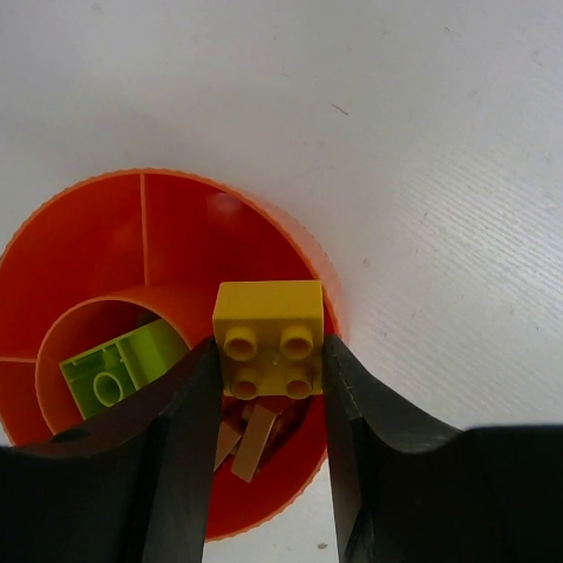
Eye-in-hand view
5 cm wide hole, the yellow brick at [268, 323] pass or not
Yes.

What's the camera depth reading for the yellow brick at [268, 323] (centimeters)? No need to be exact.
13 cm.

